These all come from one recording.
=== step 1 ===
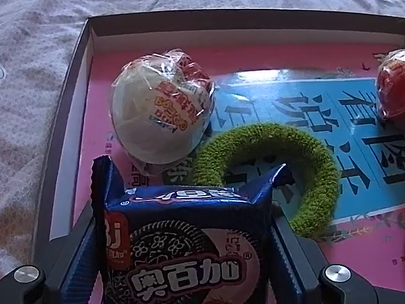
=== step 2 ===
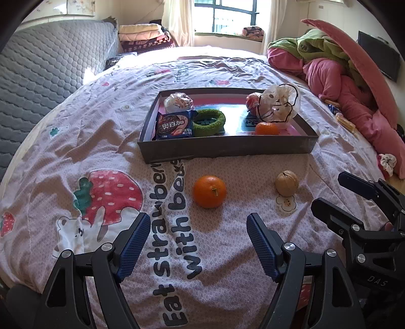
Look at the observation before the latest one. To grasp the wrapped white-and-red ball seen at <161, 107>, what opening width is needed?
To fit around the wrapped white-and-red ball seen at <161, 107>, the fingers should spread 5.3 cm.
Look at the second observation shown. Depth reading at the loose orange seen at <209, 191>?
Relative to the camera, the loose orange seen at <209, 191> sits at a depth of 16.9 cm.
